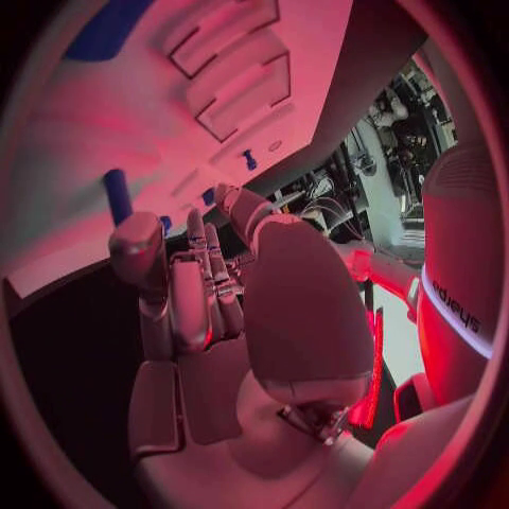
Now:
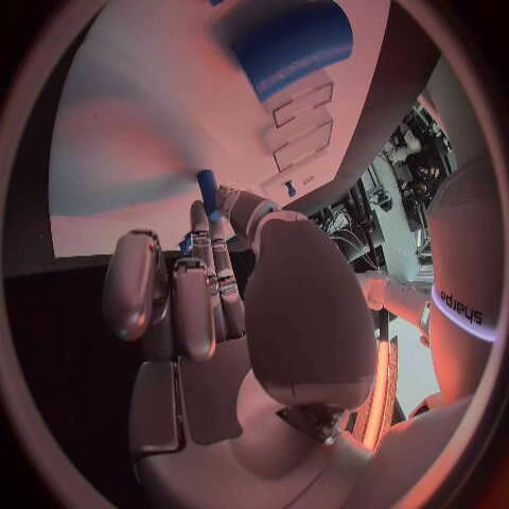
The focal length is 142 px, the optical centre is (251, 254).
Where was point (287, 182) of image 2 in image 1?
[245, 152]
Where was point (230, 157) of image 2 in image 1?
[147, 142]
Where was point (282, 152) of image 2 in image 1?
[212, 117]
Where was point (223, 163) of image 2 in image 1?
[141, 152]
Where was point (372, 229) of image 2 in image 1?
[356, 196]
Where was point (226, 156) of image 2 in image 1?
[140, 143]
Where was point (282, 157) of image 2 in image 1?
[217, 123]
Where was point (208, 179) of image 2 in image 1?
[117, 181]
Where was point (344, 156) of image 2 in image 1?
[320, 115]
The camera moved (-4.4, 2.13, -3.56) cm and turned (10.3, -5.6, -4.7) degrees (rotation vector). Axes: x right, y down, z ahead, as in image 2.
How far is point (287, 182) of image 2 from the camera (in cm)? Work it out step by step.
Same point in image 1: (245, 152)
Lens distortion: too large to triangulate
Depth ≈ 22.2 cm
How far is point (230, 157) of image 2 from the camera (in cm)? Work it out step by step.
Same point in image 1: (147, 142)
Lens distortion: too large to triangulate
Depth ≈ 13.2 cm
